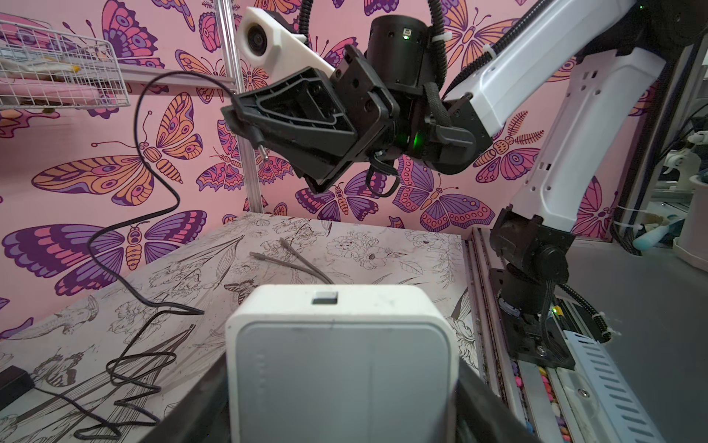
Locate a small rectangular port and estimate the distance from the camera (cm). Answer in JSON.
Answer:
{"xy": [325, 298], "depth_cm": 8.4}

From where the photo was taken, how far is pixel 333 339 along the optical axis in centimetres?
7.3

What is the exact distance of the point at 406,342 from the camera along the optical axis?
0.239ft

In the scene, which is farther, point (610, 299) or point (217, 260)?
point (217, 260)

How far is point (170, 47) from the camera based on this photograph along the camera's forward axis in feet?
2.065

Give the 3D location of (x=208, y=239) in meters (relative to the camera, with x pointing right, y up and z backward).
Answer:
(-0.372, -0.061, -0.709)

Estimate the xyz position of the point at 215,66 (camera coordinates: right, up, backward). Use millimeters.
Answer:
(-374, 422, -751)

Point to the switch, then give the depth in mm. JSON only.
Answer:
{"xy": [340, 364], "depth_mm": 73}

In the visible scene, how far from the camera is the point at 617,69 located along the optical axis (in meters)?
0.268

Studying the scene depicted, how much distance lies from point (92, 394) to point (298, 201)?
2.111 ft

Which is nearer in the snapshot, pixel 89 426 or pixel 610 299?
pixel 89 426

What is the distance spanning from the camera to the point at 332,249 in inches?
24.62

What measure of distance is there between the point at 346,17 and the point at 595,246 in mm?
773

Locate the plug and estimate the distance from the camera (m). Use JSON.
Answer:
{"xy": [256, 139], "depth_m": 0.142}

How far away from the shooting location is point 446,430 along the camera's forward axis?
0.247 feet

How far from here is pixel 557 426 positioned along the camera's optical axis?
254 millimetres

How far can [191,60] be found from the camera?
2.236 ft

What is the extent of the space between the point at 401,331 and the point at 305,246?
1.909 feet

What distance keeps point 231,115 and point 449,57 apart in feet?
1.979

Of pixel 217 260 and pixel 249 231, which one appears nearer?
pixel 217 260
